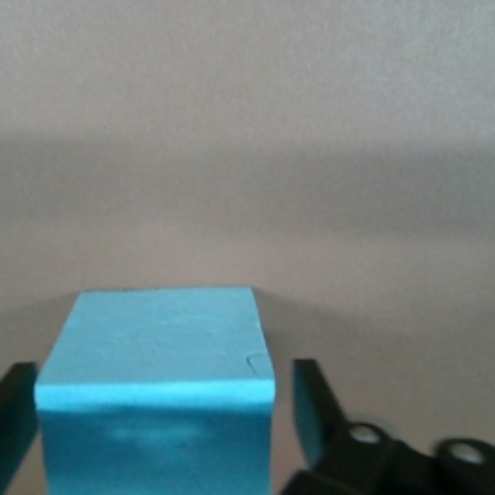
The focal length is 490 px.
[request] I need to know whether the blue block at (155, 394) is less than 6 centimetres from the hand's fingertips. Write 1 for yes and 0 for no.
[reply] 1
